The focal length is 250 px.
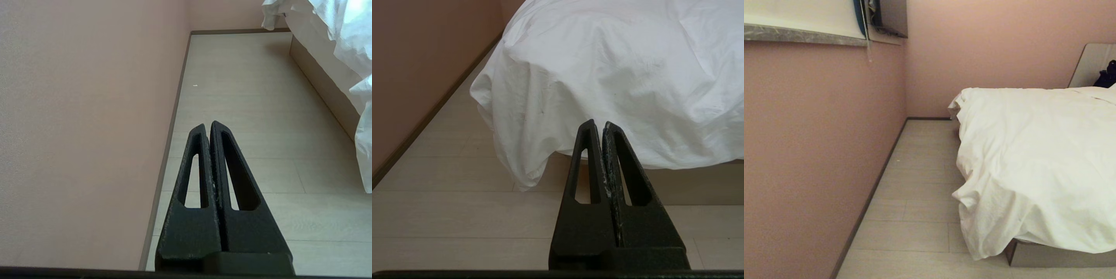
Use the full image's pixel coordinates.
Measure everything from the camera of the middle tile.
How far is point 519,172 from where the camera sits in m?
0.669

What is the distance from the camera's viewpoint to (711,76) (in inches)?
18.59

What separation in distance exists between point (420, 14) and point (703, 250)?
162.6 cm

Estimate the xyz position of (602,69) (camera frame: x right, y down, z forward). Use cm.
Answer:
(9.2, -14.2, 50.2)

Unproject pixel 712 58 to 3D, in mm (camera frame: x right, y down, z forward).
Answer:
(317, -167, 482)

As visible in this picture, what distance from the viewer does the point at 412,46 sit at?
50.53 inches

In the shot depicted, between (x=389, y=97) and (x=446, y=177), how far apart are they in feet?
1.444

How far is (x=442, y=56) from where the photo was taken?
5.023 ft

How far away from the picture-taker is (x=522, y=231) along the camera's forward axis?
0.860m

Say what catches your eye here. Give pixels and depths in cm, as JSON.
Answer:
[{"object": "duvet", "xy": [516, 116], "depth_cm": 56.5}]

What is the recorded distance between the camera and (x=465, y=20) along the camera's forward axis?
1.774m

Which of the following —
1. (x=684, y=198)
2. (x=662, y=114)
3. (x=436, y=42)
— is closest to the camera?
(x=662, y=114)

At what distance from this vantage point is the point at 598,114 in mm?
520

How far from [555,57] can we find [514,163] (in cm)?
29.7

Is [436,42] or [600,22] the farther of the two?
[436,42]

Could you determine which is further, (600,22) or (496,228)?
(496,228)

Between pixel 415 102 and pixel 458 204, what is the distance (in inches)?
24.94

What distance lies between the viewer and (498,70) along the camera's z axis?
0.545 meters
